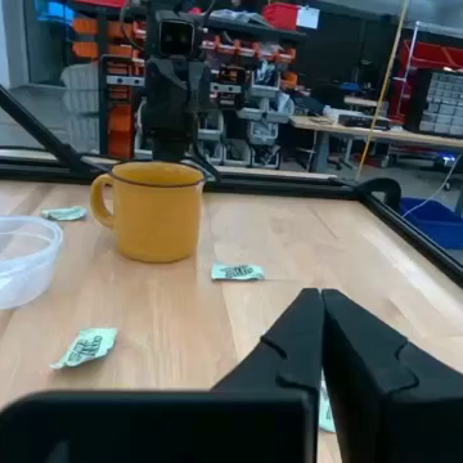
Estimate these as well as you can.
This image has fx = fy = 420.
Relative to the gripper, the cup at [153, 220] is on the left.
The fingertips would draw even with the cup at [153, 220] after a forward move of 34.0 centimeters.
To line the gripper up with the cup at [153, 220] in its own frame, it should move 14.8 centimeters left and 8.9 centimeters down.
